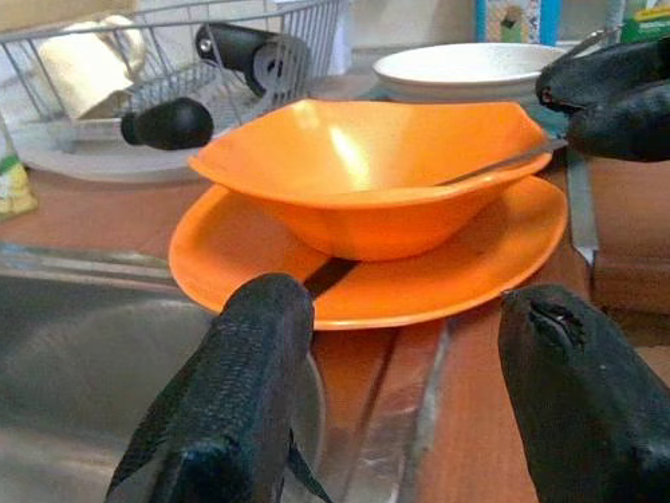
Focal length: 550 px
[INFO] closer one (the spot at pixel (647, 319), the spot at pixel (568, 374)): spot at pixel (568, 374)
[INFO] depth of the spot at pixel (358, 431) (inches): 7.9
[INFO] camera range to the spot at pixel (409, 179) (inches): 14.0
[INFO] the spot at pixel (253, 87) depth (from camera) (inches): 22.6
[INFO] depth to the spot at pixel (95, 319) (inches): 13.2
[INFO] the spot at pixel (521, 235) depth estimate (inches): 11.5
[INFO] distance from the spot at pixel (409, 179) to the spot at pixel (358, 431) (inches): 7.8
[INFO] Distance (the spot at pixel (95, 319), the spot at pixel (647, 319)) (inches): 13.3
